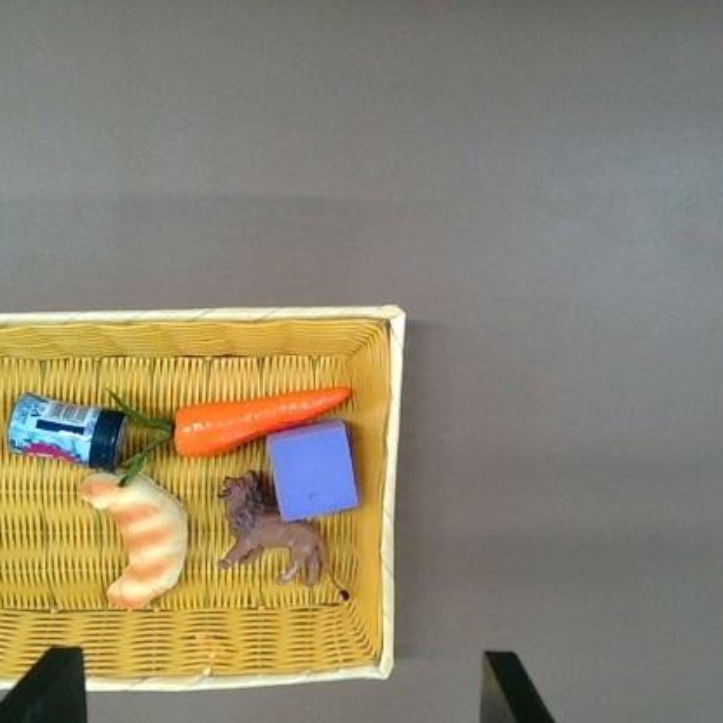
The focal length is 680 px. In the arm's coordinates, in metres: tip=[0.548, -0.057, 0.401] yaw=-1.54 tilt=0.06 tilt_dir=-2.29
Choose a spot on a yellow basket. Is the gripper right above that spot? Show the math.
Yellow basket: pixel (131, 654)
Where the gripper would land: (297, 426)
Offset right in the image ~ -0.139 m
Offset up in the image ~ -0.184 m
Image right, in the arm's axes = (cos(yaw), sin(yaw)) = (cos(-1.54), sin(-1.54)) = (0.031, -1.000)
Image up, in the arm's axes = (-sin(yaw), cos(yaw)) = (1.000, 0.031)
Move = offset right * image right + offset up * image up = -0.139 * (0.031, -1.000) + (-0.184) * (1.000, 0.031) = (-0.188, 0.133) m
Goal = tip + move = (0.548, -0.057) + (-0.188, 0.133) = (0.360, 0.076) m
Length of the move = sqrt((-0.188)**2 + 0.133**2) = 0.230 m
Lined up (within 0.02 m)? 0.230 >= 0.02, so no
